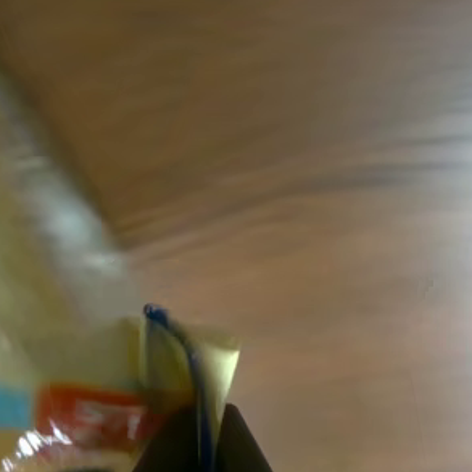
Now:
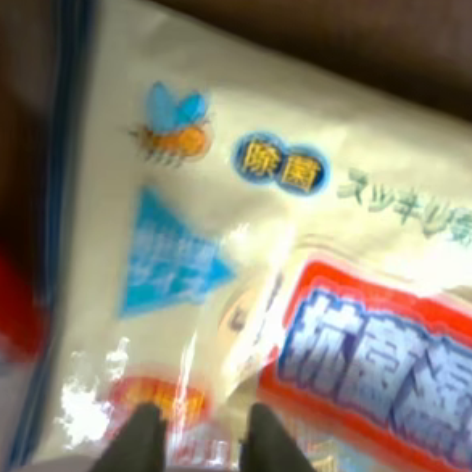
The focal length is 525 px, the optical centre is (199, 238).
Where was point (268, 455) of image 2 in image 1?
on the gripper
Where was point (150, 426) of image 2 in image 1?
on the gripper
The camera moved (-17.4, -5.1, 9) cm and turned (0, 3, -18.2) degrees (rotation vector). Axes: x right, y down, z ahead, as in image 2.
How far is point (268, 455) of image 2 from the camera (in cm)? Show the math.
Same point in image 1: it moves with the camera, so can't triangulate
Estimated depth: about 7.2 cm
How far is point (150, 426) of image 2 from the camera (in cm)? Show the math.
Same point in image 1: it moves with the camera, so can't triangulate
Estimated depth: about 8.1 cm
